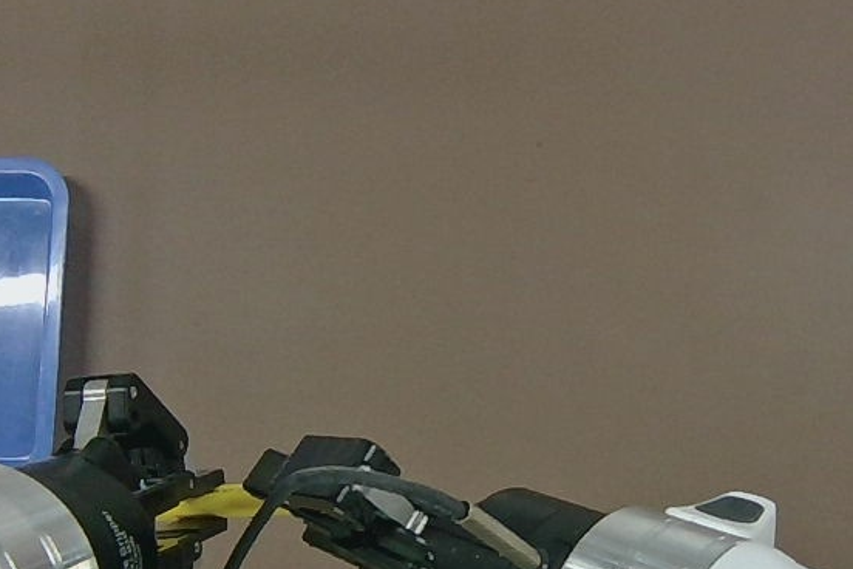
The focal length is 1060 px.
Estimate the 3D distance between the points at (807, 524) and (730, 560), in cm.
54.9
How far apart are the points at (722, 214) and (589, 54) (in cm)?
18.3
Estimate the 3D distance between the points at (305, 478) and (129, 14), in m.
0.666
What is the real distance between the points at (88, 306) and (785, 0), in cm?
65.2
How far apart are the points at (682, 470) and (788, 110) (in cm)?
32.8
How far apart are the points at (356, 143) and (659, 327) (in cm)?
30.1
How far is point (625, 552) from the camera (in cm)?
35.3
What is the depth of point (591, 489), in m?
0.860
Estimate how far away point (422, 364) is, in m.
0.883
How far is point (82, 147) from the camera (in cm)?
89.5
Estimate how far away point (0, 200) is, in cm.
88.5
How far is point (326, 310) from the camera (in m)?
0.888
